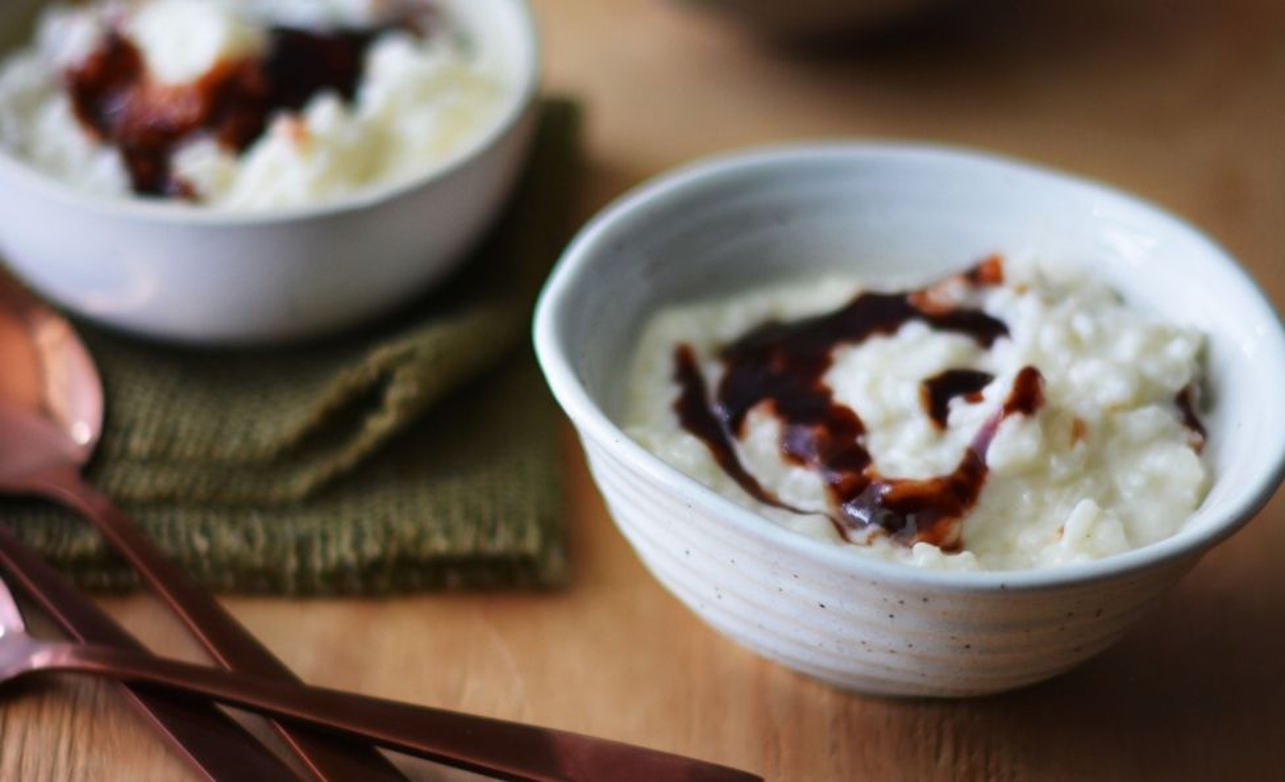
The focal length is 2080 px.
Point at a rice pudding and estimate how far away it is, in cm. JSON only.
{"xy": [932, 415], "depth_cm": 34.9}
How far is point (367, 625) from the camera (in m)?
0.383
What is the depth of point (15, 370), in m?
0.418
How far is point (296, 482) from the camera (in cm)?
40.6
